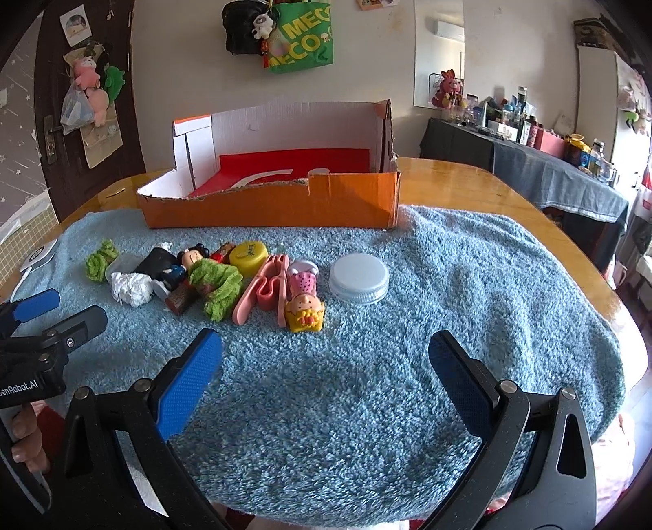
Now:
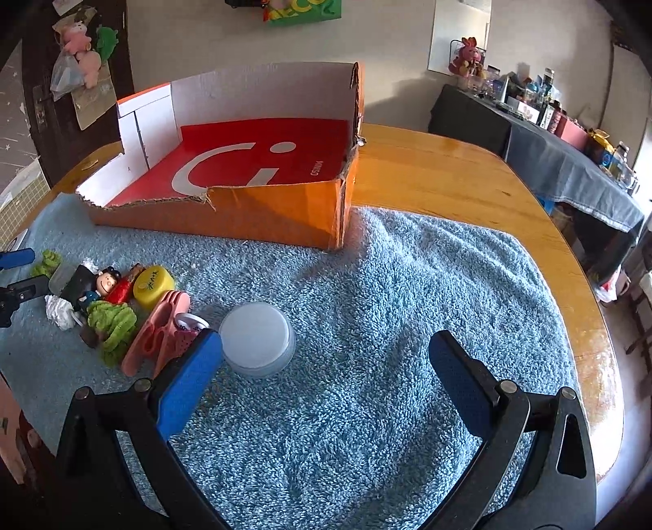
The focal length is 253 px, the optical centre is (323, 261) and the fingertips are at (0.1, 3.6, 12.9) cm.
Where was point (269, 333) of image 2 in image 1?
[373, 268]
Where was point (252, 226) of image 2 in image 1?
[331, 213]
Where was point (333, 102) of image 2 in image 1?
[358, 134]
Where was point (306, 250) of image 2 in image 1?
[370, 230]
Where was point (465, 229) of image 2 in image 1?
[474, 214]
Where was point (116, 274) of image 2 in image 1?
[205, 251]
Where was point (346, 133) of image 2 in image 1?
[369, 158]
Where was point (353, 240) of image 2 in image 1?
[402, 221]
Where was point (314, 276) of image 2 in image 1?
[384, 242]
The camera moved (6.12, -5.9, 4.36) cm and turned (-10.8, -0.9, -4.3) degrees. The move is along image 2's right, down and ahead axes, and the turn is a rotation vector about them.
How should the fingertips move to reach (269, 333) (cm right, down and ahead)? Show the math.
Same point in image 1: (373, 268)
Lens distortion: small
Without the rotation = (373, 268) rotated by (10.8, 0.9, 4.3) degrees = (379, 224)
Disparity in x = 379 - 269 = 110 px
Pixels from centre = 379 - 323 = 56 px
Depth = (focal length × move right - pixels from centre × move ahead) / disparity = (253 × 6.12 - 56 × 4.36) / 110 = (1548.36 - 244.16) / 110 = 1304.2 / 110 = 11.9 cm
Right of the camera ≈ -2.7 cm
Down from the camera ≈ 3.6 cm
Offset = (right, down, depth) - fingertips = (-2.7, 3.6, 11.9) - (0.1, 3.6, 12.9) = (-2.8, 0.0, -1.0) cm
Is that point where the fingertips would close? maybe
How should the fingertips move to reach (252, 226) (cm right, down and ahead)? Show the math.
Same point in image 1: (331, 213)
Lens distortion: small
Without the rotation = (331, 213) rotated by (10.8, 0.9, 4.3) degrees = (341, 162)
Disparity in x = 341 - 252 = 89 px
Pixels from centre = 341 - 323 = 18 px
Depth = (focal length × move right - pixels from centre × move ahead) / disparity = (253 × 6.12 - 18 × 4.36) / 89 = (1548.36 - 78.48) / 89 = 1469.88 / 89 = 16.5 cm
Right of the camera ≈ -4.9 cm
Down from the camera ≈ -2.4 cm
Offset = (right, down, depth) - fingertips = (-4.9, -2.4, 16.5) - (0.1, 3.6, 12.9) = (-5.0, -6.0, 3.6) cm
Is that point where the fingertips would close? no
